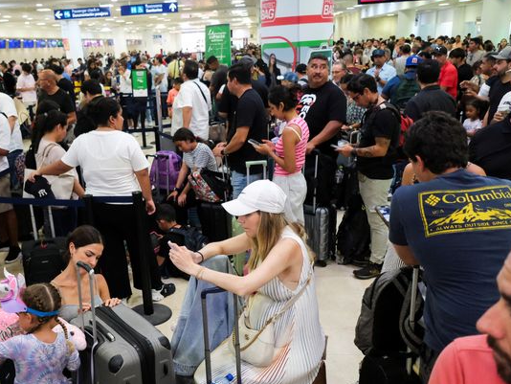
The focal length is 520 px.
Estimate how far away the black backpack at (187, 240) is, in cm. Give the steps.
Opposite edges: (170, 229), (206, 244)
Physical size ≈ 36.3 cm
Apparent size = √((206 − 170)² + (244 − 229)²) = 39 px
Distance from the camera = focal length × physical size ÷ apparent size = 520 × 36.3 ÷ 39 = 484.0 cm
